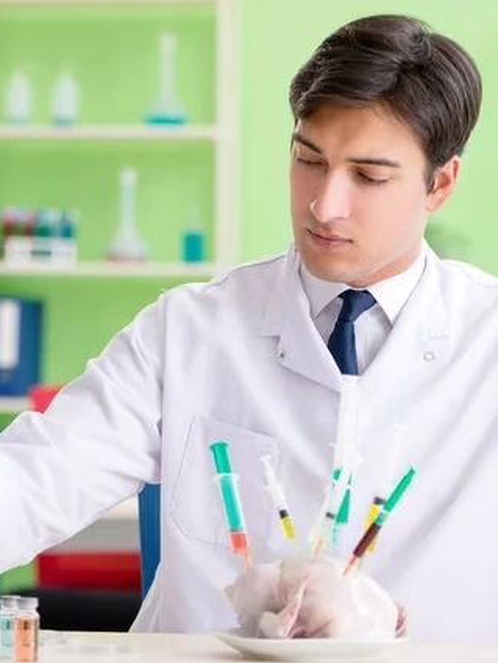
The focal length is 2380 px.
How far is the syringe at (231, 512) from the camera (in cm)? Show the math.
Endpoints: (218, 441), (245, 568)
Physical size ≈ 14.7 cm
Apparent size = √((245 - 218)² + (568 - 441)²) = 130 px
Depth = focal length · physical size / apparent size = 2380 · 14.7 / 130 = 269.1 cm
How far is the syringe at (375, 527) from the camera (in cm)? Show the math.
Endpoints: (413, 467), (346, 574)
Physical size ≈ 14.0 cm
Apparent size = √((413 - 346)² + (574 - 467)²) = 126 px
Depth = focal length · physical size / apparent size = 2380 · 14.0 / 126 = 264.4 cm
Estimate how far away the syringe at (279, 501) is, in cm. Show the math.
Endpoints: (263, 455), (296, 548)
Physical size ≈ 11.2 cm
Apparent size = √((296 - 263)² + (548 - 455)²) = 99 px
Depth = focal length · physical size / apparent size = 2380 · 11.2 / 99 = 269.3 cm
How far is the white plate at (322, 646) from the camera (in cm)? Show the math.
Endpoints: (216, 637), (403, 641)
Physical size ≈ 20.0 cm
Apparent size = √((403 - 216)² + (641 - 637)²) = 187 px
Depth = focal length · physical size / apparent size = 2380 · 20.0 / 187 = 254.5 cm
